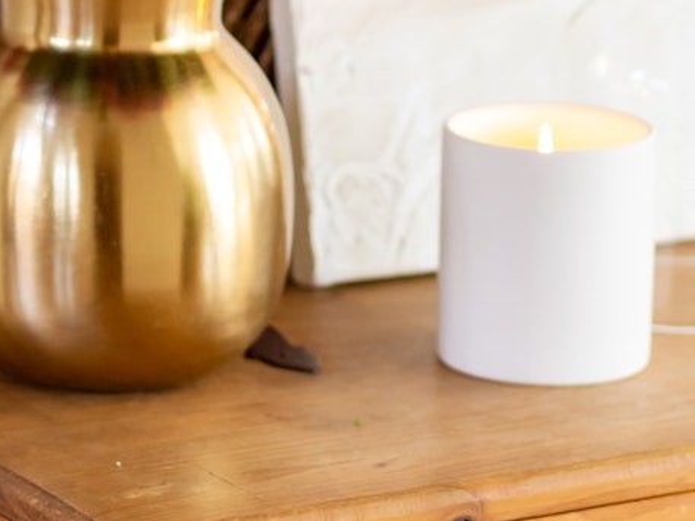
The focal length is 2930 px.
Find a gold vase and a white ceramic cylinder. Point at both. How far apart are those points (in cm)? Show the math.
Gold vase: at (110, 165), depth ≈ 120.3 cm
White ceramic cylinder: at (547, 245), depth ≈ 125.3 cm
Difference in the image plane ≈ 19.2 cm
Depth difference = 125.3 - 120.3 = 5.0 cm
Straight-line distance = √(difference in the image plane² + depth difference²) = √(19.2² + 5.0²) = 19.8 cm
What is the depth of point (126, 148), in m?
1.21
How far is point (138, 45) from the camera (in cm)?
122.6
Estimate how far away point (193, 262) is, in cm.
121.1
